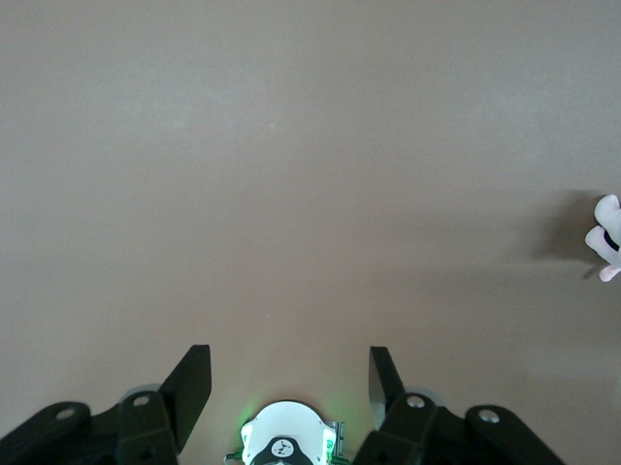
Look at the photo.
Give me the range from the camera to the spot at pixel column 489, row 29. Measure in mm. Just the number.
570
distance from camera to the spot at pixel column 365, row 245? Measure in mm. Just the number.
645
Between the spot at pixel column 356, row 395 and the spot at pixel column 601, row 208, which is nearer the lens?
spot at pixel column 601, row 208
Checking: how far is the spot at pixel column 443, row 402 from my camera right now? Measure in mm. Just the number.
699
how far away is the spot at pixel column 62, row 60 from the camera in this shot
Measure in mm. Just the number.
611
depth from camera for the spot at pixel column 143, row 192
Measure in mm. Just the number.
647
